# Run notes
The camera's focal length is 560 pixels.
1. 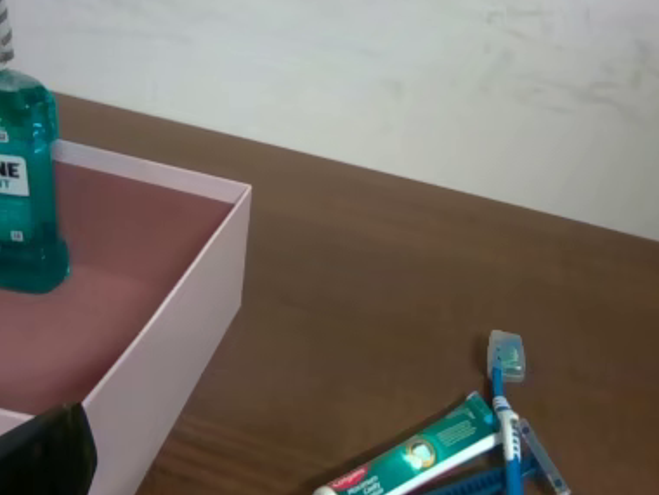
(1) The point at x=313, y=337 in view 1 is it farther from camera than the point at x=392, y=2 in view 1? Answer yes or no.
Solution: No.
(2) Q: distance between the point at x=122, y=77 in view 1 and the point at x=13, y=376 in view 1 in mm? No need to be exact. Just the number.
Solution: 433
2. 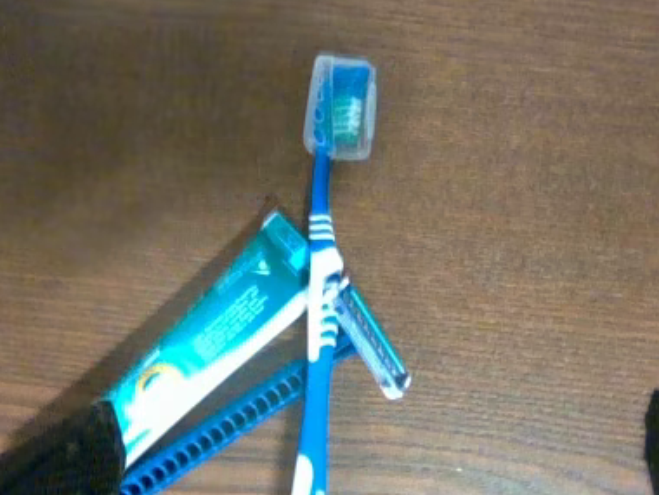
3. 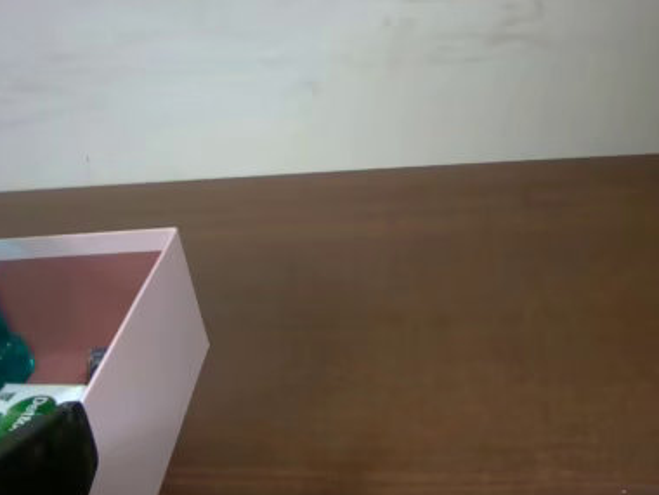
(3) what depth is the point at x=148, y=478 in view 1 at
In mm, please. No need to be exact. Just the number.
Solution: 276
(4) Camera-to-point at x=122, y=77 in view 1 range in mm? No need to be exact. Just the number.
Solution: 653
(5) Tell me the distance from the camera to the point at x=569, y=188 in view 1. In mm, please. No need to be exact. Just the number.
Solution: 599
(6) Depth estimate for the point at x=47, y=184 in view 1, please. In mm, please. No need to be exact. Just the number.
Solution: 341
